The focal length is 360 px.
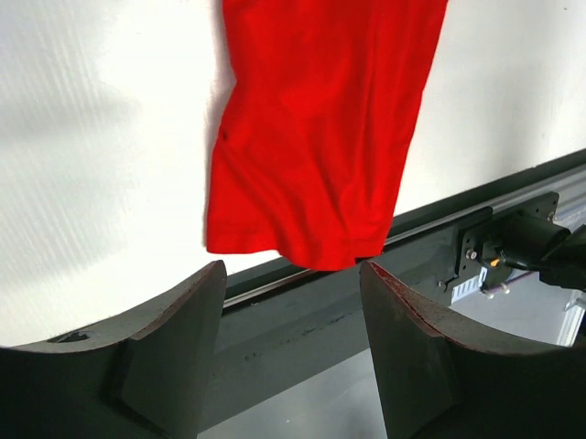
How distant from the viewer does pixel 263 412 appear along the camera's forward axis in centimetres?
39.5

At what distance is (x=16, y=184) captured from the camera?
216 millimetres

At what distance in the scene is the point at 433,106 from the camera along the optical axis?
0.35 meters

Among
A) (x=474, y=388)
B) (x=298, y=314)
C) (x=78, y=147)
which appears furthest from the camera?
(x=298, y=314)

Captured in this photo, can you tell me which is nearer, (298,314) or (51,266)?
(51,266)

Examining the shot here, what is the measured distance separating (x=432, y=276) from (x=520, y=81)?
244 mm

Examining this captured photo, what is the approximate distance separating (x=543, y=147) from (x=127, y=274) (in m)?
0.51

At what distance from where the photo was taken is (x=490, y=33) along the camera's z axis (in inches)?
13.64

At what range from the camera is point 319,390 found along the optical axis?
428mm

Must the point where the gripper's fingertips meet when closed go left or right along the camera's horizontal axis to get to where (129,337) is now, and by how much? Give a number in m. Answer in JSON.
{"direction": "left", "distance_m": 0.031}

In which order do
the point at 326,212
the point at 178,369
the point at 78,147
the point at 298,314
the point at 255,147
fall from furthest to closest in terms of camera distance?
the point at 298,314, the point at 326,212, the point at 255,147, the point at 78,147, the point at 178,369

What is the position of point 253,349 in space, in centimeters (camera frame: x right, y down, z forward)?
(-4.2, 12.3, 35.4)

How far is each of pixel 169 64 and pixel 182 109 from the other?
0.03m

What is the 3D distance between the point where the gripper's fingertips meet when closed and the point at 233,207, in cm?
14.6

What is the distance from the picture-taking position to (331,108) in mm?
282

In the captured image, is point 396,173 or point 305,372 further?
point 305,372

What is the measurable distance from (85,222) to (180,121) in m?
0.10

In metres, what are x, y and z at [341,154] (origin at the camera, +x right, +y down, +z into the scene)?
(0.038, -0.060, 0.303)

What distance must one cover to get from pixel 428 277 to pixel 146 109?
370 mm

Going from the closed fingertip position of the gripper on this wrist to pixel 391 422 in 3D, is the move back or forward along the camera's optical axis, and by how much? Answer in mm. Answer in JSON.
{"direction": "back", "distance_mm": 48}

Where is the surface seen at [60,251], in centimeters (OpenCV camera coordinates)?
(-16.0, 1.8, 24.2)

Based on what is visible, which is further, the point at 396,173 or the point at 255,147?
the point at 396,173

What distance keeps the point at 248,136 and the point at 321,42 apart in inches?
3.33

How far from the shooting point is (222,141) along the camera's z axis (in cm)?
25.6

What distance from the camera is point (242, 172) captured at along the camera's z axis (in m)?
0.27

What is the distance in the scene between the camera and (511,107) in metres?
0.40

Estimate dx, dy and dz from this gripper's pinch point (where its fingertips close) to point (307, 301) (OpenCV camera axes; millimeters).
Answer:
(14, 60, 216)
